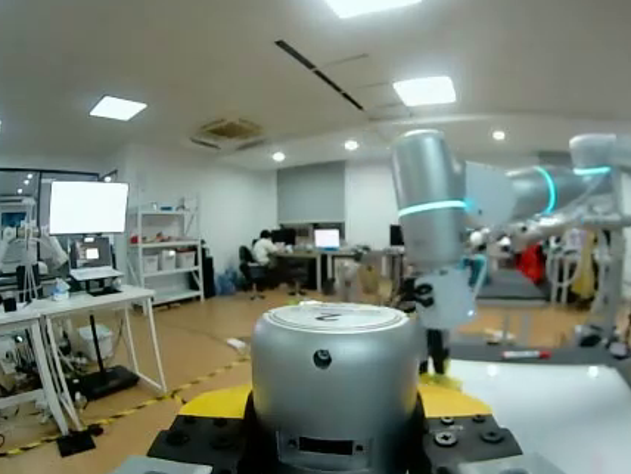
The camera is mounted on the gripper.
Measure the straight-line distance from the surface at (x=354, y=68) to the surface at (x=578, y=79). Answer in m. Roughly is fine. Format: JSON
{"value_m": 2.31}
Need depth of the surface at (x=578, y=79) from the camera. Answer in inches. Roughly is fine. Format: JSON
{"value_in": 77}
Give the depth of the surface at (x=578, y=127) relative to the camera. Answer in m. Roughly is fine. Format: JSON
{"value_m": 2.96}
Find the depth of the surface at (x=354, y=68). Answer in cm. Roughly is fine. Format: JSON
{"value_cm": 265}
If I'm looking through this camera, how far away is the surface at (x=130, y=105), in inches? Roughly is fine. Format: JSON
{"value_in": 115}
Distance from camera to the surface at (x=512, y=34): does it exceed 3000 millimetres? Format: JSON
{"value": false}
